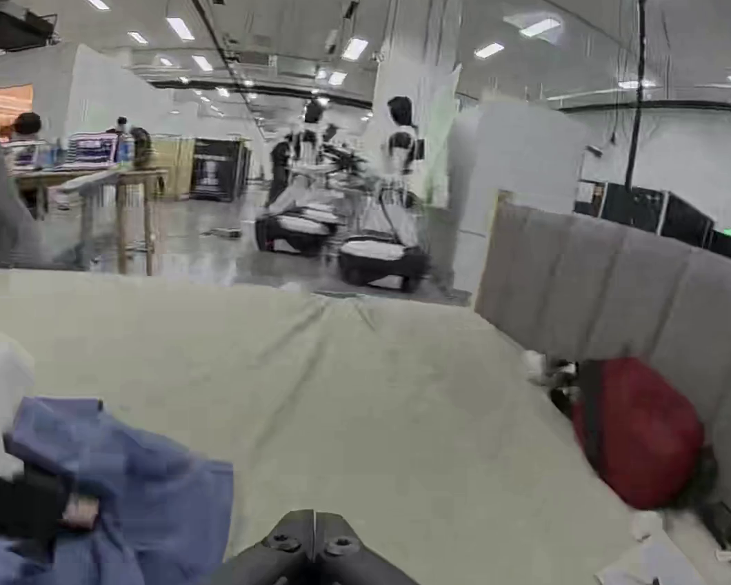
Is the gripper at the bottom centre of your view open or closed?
The gripper is closed, with its two jaws together.
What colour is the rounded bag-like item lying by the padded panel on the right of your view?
It is red with some black.
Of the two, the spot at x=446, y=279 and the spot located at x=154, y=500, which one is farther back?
the spot at x=446, y=279
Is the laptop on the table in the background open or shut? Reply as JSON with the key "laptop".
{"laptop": "open"}
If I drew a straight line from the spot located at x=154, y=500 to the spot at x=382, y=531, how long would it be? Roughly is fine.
0.2 m
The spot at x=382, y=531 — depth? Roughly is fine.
0.3 m
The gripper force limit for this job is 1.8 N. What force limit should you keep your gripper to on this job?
The gripper force limit is 1.8 N.
